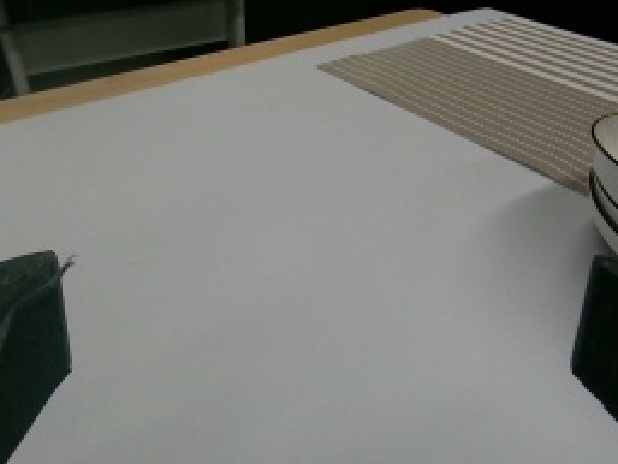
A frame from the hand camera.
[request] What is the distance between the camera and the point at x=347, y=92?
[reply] approx. 0.452 m
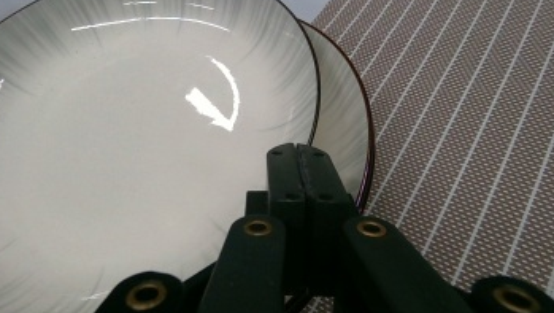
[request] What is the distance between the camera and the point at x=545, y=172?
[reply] approx. 0.139 m
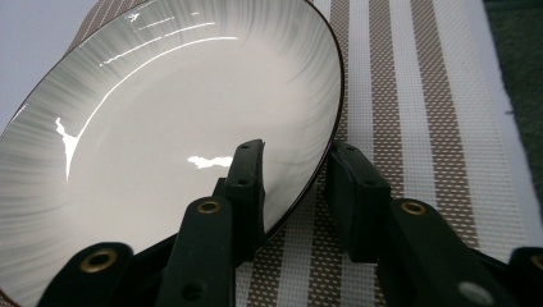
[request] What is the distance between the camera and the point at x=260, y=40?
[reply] approx. 0.161 m
